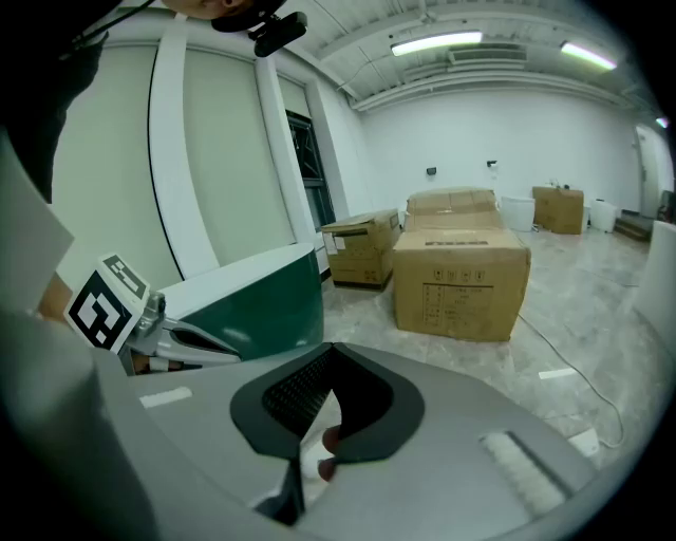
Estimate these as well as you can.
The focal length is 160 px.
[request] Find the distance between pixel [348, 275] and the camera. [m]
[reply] Depth: 1.278 metres.
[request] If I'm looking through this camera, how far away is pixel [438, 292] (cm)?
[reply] 58.3 centimetres or so.
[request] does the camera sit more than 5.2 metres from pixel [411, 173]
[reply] No
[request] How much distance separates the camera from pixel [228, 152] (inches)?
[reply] That's 35.1 inches.
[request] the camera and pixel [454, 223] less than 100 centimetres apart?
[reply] Yes
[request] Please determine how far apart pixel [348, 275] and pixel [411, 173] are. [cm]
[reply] approx 234.7 centimetres
